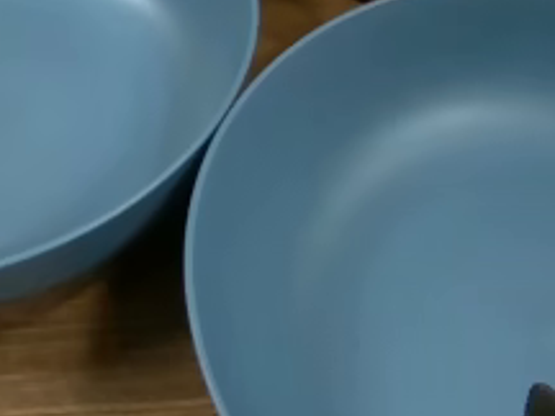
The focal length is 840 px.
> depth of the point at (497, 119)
28.7 cm
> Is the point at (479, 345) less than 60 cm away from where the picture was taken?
yes
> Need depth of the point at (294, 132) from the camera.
25.0 cm
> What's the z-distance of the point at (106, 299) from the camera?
25.2 cm
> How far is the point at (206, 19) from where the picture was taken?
29.2 cm
